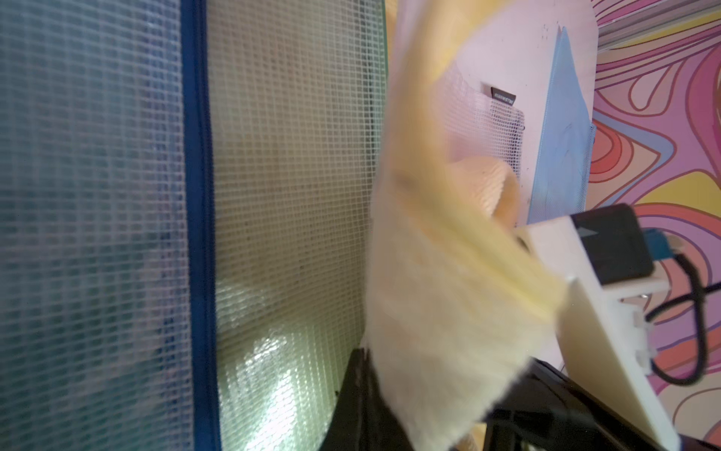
Find the depth of the spot at pixel (192, 426). Measure in centimetres. Return JSON. -> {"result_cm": 8.8}
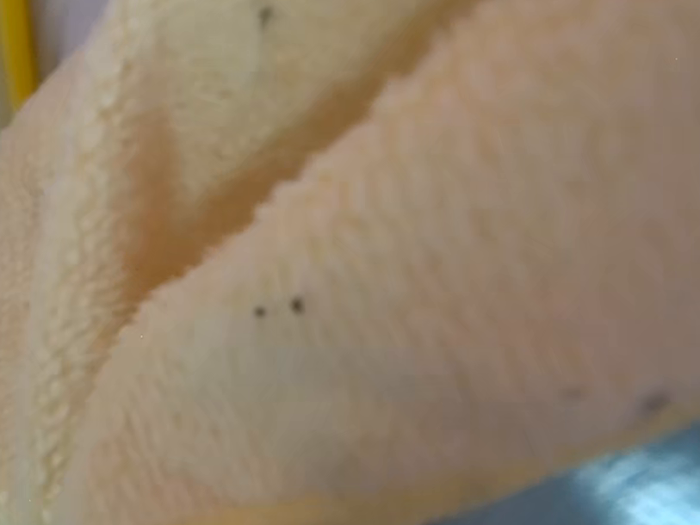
Find the depth of the spot at pixel (45, 15). Measure in centimetres. Return JSON. -> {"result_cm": 13.9}
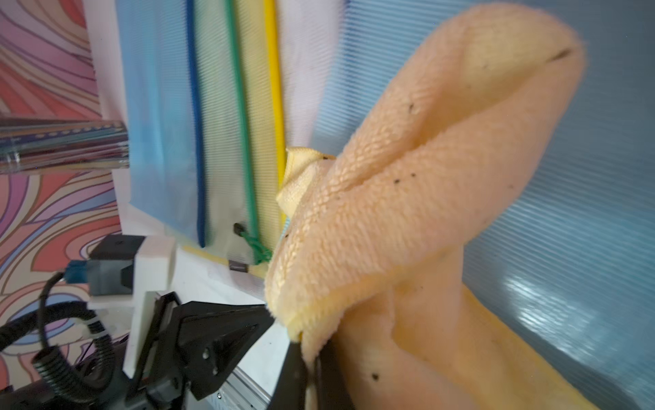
Find the depth of the spot at pixel (265, 260). Measure in centimetres. Return JSON. -> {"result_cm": 25.2}
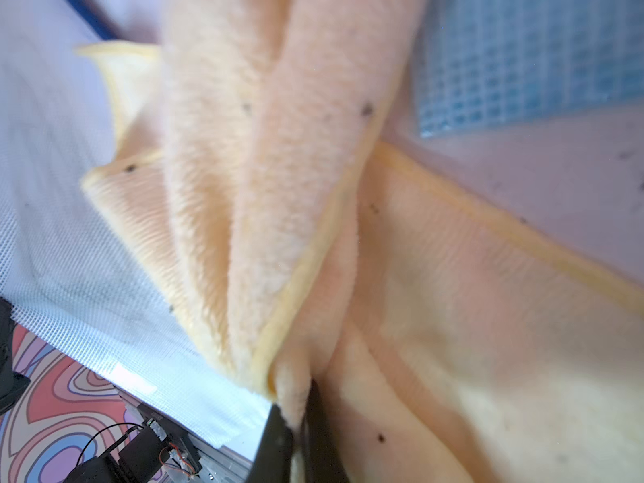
Find the depth of the spot at pixel (494, 197). Measure in centimetres. Return JSON. -> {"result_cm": 6.5}
